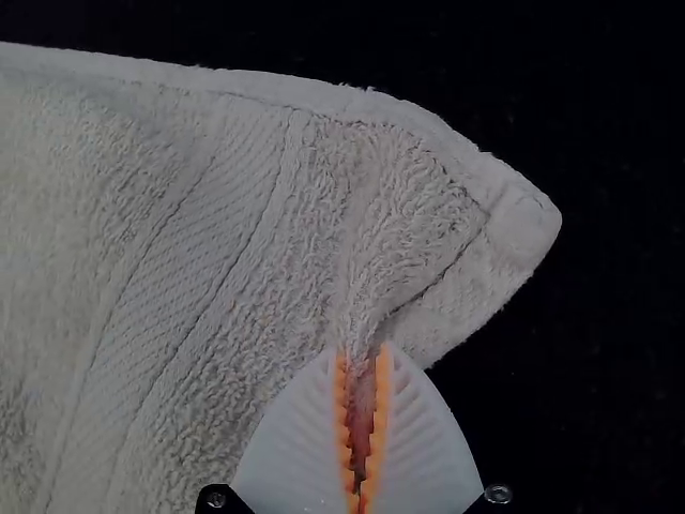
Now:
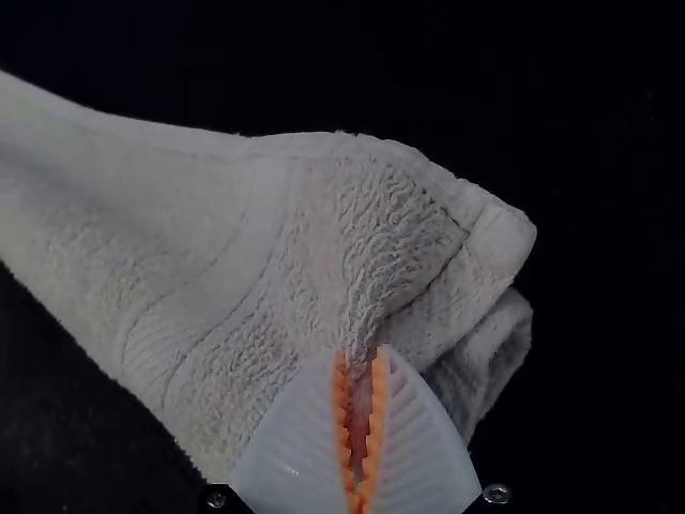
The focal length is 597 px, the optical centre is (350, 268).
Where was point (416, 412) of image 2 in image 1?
moved
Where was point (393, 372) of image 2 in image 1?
moved
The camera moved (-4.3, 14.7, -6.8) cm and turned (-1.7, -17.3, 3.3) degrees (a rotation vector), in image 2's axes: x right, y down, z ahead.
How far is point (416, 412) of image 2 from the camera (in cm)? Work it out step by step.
In image 1: it moved, so can't triangulate
Estimated depth ~ 10.7 cm
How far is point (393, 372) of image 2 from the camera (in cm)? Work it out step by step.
In image 1: it moved, so can't triangulate
Estimated depth ~ 11.3 cm
